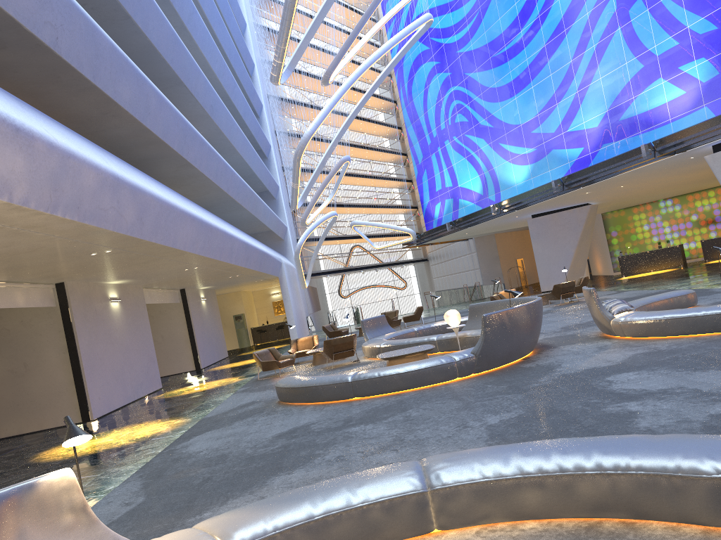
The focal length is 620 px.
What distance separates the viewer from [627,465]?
12.3 ft

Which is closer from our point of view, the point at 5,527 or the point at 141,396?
the point at 5,527

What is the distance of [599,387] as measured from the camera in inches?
304

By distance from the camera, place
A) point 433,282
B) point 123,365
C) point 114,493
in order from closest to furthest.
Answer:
point 114,493 → point 123,365 → point 433,282

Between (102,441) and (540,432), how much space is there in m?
8.45

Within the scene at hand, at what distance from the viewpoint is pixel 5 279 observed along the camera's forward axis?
1278cm

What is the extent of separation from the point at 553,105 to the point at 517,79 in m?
2.91

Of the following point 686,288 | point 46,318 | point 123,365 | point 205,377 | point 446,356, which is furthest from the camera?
point 205,377

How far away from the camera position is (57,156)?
7615 millimetres

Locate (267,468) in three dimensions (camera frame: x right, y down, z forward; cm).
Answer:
(-104, 198, 696)

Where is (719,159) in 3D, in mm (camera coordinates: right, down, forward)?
(11329, -4167, 19669)

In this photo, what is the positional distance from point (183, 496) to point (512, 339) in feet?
20.4

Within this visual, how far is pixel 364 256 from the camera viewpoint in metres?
50.7

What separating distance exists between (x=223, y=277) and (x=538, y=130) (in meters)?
15.4

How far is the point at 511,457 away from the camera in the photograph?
4219 mm

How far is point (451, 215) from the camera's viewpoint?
37362mm

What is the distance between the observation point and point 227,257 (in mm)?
18508

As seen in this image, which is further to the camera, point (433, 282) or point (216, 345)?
point (433, 282)

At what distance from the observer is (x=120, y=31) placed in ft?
50.1

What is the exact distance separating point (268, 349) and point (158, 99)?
288 inches

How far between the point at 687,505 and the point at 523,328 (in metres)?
7.42

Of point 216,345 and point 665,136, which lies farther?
point 216,345

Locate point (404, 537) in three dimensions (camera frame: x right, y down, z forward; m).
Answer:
(0.29, 1.63, 4.13)
